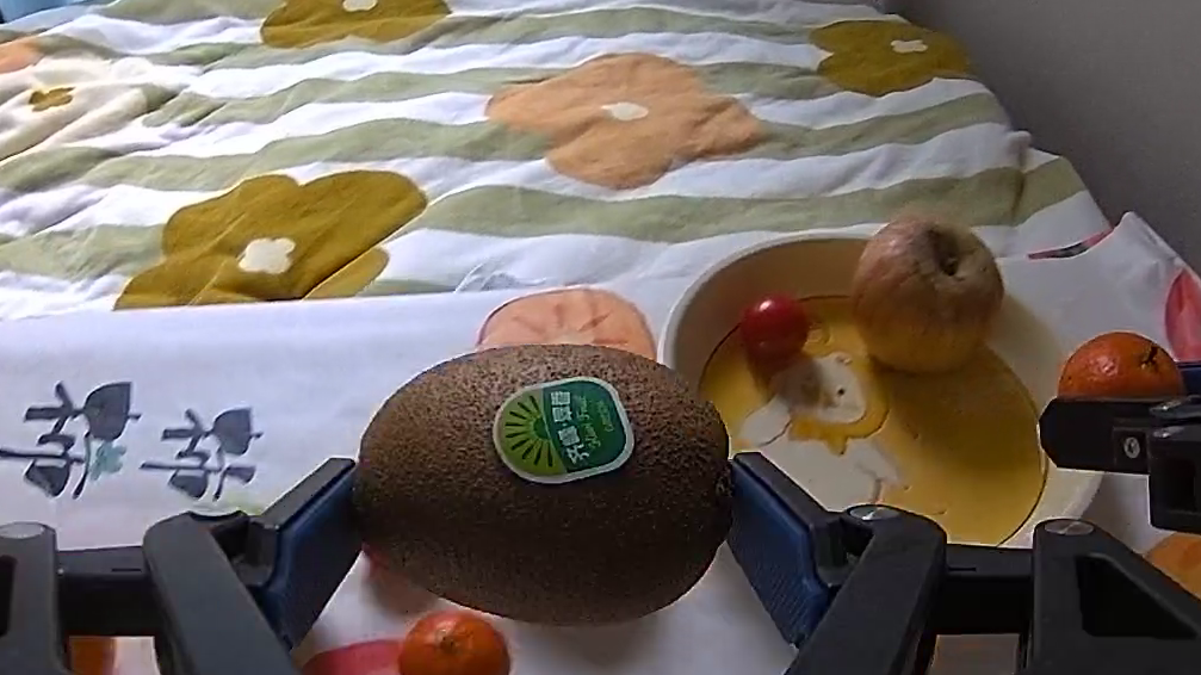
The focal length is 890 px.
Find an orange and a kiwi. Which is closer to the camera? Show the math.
Orange: at (451, 660), depth ≈ 26.1 cm
Kiwi: at (576, 547), depth ≈ 12.4 cm
Compare the depths: 12.4 < 26.1
Closer: kiwi
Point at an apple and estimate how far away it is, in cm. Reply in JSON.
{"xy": [928, 289], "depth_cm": 35.2}
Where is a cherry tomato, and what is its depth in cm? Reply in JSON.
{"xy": [775, 327], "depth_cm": 38.6}
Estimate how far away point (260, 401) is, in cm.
38.5
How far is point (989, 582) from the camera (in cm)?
8.9
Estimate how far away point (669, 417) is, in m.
0.132
